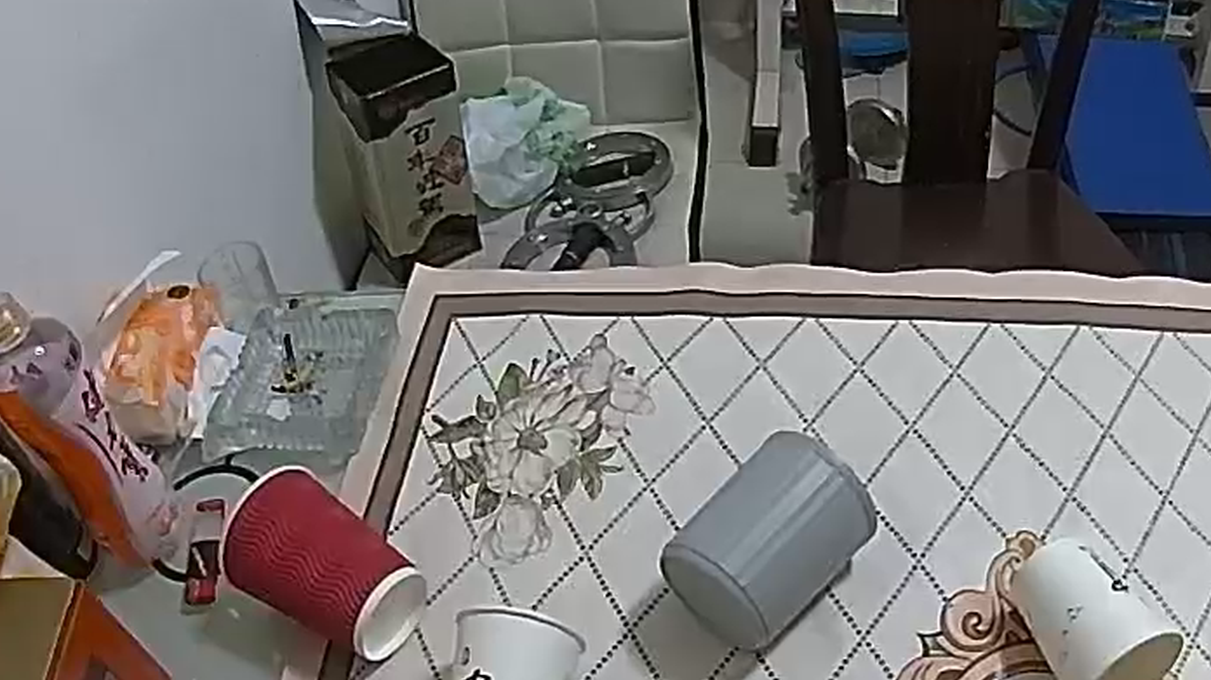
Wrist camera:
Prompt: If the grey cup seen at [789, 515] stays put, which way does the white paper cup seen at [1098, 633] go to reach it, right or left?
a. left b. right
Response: a. left

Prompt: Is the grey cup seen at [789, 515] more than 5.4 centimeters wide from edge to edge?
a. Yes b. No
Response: a. Yes

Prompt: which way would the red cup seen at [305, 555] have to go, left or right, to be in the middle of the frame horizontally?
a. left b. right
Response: b. right

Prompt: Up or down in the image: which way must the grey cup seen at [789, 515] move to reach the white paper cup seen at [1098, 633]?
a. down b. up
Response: a. down

